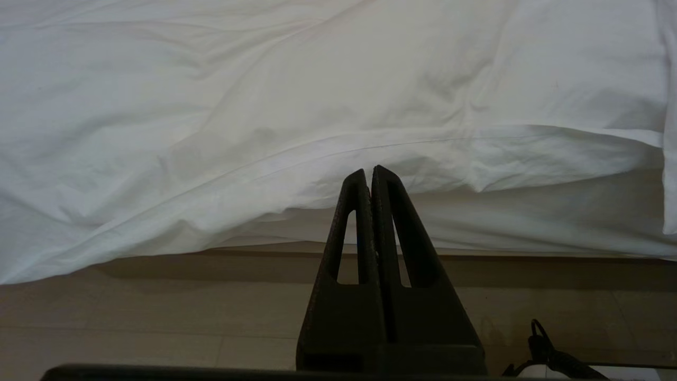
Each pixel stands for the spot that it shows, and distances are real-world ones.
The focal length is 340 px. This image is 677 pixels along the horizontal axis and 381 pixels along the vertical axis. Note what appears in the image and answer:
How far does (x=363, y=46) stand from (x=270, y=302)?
2.406 feet

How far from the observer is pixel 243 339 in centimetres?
83.2

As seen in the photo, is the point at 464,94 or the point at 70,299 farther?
the point at 70,299

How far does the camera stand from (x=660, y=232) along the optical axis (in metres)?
0.453

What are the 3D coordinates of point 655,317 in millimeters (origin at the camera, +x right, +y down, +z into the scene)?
(715, 279, 766)

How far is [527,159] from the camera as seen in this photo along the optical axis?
32.1 cm

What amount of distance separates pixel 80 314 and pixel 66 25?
78.4 cm

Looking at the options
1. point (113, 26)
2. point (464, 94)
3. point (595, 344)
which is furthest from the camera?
point (595, 344)

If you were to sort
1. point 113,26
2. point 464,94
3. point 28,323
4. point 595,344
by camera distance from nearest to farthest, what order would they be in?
point 464,94
point 113,26
point 595,344
point 28,323

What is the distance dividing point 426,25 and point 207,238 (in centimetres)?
27.7

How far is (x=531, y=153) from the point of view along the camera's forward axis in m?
0.318

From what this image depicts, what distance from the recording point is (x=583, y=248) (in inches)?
19.56

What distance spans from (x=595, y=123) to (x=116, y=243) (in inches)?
18.33

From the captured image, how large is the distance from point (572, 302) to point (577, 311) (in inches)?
0.81

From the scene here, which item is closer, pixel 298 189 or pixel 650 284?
pixel 298 189

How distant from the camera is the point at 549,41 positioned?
1.072 feet

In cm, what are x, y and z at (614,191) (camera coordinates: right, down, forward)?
(33.5, -0.3, 41.1)

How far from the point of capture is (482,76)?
1.073ft

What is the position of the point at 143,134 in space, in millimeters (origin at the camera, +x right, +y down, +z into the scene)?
(-203, -62, 361)

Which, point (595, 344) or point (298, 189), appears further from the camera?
point (595, 344)

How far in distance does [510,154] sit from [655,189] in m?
0.231

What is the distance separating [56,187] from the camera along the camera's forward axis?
1.197 ft

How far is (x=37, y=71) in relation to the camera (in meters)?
0.382
